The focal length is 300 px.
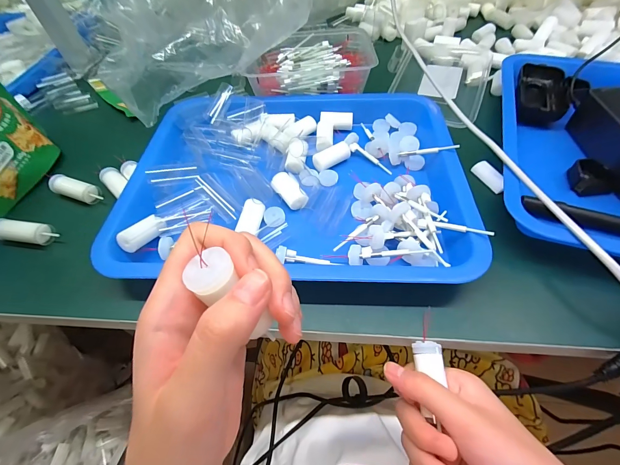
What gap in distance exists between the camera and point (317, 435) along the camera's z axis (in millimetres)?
347

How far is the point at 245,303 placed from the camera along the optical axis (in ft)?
0.360

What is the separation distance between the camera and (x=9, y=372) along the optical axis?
1.850 ft

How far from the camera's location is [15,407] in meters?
0.569

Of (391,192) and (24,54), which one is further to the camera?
(24,54)

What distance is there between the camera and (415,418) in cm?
20.3

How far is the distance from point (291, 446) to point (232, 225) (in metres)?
0.266

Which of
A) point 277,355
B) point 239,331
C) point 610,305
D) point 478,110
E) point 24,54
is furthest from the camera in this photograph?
point 24,54

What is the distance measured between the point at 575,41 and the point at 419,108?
13.38 inches

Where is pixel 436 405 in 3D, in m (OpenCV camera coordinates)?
(0.080, 0.109, 0.191)

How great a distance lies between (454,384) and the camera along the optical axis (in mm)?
213

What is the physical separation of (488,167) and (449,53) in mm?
245

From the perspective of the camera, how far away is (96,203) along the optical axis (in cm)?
33.3

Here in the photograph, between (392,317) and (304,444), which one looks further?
(304,444)

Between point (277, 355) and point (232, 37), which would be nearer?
point (232, 37)

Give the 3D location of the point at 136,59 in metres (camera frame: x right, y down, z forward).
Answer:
(-0.214, -0.212, 0.374)

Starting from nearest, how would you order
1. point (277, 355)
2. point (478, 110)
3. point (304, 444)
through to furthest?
1. point (304, 444)
2. point (478, 110)
3. point (277, 355)

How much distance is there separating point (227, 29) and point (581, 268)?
464 millimetres

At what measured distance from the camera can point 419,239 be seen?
260 mm

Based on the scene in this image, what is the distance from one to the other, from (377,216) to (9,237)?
35.5 cm

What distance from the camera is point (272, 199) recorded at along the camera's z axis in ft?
1.018

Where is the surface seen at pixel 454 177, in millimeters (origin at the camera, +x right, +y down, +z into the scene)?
(137, -52, 289)

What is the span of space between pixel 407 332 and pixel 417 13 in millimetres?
553
